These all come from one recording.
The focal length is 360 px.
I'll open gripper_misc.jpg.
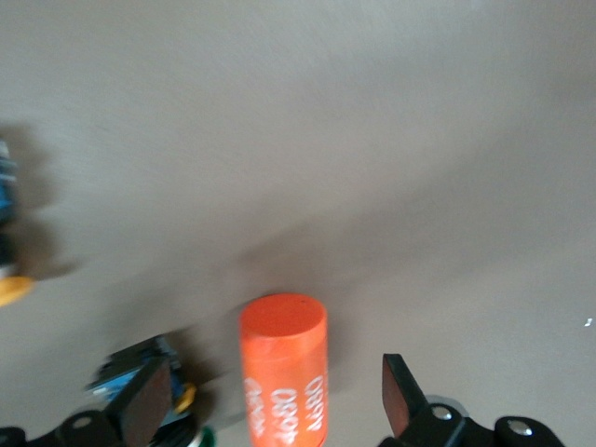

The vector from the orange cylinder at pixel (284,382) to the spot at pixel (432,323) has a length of 0.106 meters.
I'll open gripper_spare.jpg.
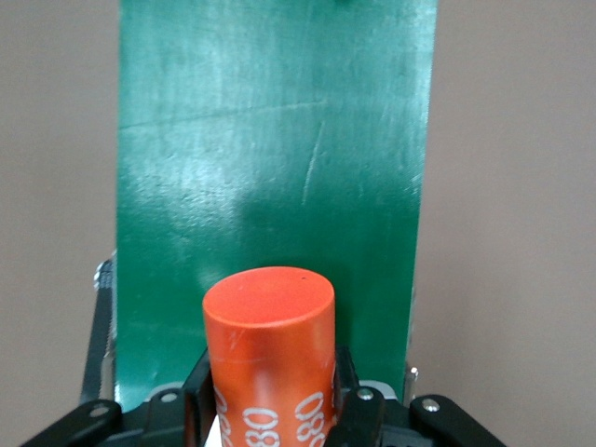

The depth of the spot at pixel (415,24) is 0.164 meters.
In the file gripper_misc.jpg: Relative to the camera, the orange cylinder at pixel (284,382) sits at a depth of 0.184 meters.
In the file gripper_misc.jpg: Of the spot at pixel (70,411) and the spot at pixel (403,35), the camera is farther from the spot at pixel (70,411).
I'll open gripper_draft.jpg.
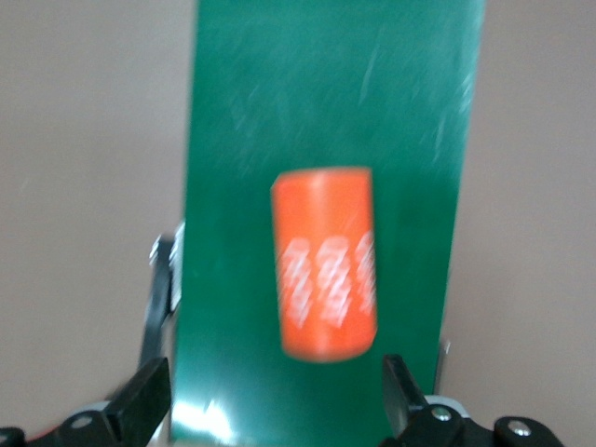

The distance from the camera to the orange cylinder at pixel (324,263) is 0.177 meters.
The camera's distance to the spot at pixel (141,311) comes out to 0.274 meters.
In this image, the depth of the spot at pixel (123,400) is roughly 0.116 meters.
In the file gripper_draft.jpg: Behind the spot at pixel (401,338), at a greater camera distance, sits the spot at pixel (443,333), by 0.072 meters.
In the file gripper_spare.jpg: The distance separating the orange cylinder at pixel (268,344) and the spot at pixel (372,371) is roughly 0.095 meters.
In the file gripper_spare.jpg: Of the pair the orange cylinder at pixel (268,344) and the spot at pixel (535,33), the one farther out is the spot at pixel (535,33).
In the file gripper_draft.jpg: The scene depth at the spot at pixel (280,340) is 0.204 meters.
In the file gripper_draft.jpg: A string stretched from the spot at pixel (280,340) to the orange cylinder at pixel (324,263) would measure 0.058 meters.
